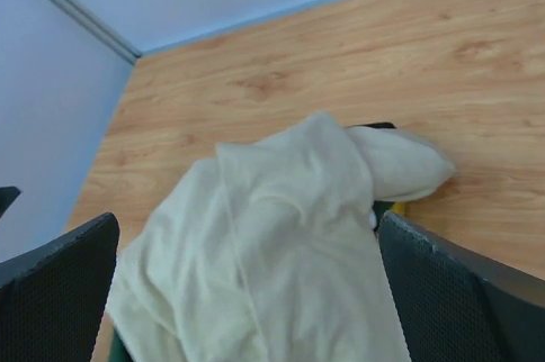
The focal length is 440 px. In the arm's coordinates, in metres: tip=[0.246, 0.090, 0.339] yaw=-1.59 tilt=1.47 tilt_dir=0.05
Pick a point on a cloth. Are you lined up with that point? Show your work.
Cloth: pixel (251, 308)
Where the gripper would land if it went straight down: (470, 355)
Offset right in the picture ≈ -0.112 m
Offset up in the picture ≈ 0.021 m
Picture right, in the arm's axes = (cos(yaw), sin(yaw)) = (cos(-1.59), sin(-1.59)) = (-0.019, -1.000)
Picture up, in the arm's axes = (-sin(yaw), cos(yaw)) = (1.000, -0.019)
Move = offset right * picture right + offset up * picture up = -0.112 * (-0.019, -1.000) + 0.021 * (1.000, -0.019) = (0.023, 0.112) m
Goal = tip + move = (0.246, 0.090) + (0.023, 0.112) = (0.269, 0.202) m
Length of the move = sqrt(0.023^2 + 0.112^2) = 0.114 m
Lined up (within 0.02 m)? 0.114 >= 0.02, so no
